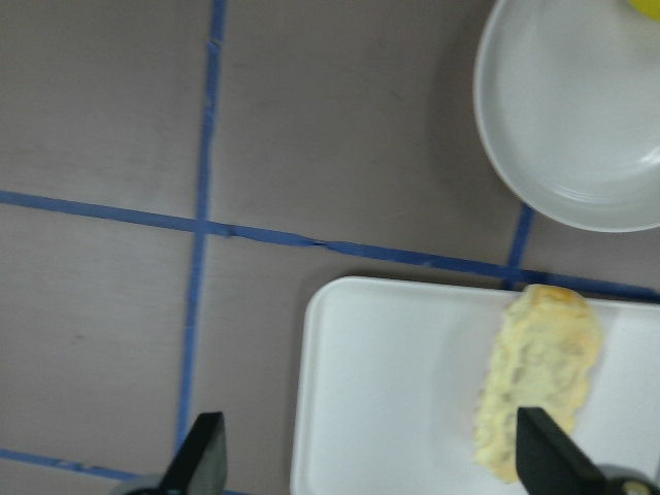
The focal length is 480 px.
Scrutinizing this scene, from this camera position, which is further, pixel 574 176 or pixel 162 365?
pixel 162 365

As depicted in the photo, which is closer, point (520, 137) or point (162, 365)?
point (520, 137)

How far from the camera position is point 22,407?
420 millimetres

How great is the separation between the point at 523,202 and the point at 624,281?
98 mm

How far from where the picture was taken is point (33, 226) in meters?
0.378

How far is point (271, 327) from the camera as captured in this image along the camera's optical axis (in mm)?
383

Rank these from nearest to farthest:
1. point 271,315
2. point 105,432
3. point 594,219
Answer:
point 594,219 → point 271,315 → point 105,432

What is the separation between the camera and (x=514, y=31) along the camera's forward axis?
1.019 ft

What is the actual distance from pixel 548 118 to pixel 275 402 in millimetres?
300

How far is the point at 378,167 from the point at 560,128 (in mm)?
126

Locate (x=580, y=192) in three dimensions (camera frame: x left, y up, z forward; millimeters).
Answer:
(-173, 39, 335)

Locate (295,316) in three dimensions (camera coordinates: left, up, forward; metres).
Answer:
(0.029, -0.054, 0.379)

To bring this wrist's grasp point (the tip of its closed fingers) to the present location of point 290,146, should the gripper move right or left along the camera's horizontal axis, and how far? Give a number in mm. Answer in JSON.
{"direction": "left", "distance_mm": 42}

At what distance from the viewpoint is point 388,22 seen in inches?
12.73

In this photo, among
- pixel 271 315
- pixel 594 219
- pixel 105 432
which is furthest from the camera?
pixel 105 432

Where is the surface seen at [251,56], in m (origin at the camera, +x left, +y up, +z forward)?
(0.057, 0.134, 0.335)

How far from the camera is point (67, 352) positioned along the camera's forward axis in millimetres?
403

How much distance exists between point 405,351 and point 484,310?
0.068 meters

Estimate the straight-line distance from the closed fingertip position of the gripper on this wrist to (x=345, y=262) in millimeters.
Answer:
211

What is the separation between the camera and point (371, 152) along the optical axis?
34.5 cm

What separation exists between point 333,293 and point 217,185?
0.120m

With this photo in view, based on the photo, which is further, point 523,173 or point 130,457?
point 130,457

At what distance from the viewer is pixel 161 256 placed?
37.6cm

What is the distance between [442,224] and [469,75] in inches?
4.10

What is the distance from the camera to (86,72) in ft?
1.136

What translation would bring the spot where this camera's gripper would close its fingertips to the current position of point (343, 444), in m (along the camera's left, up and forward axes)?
(0.002, -0.108, 0.241)

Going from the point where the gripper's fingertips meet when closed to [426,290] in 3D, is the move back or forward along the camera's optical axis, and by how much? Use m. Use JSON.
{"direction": "forward", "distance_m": 0.205}
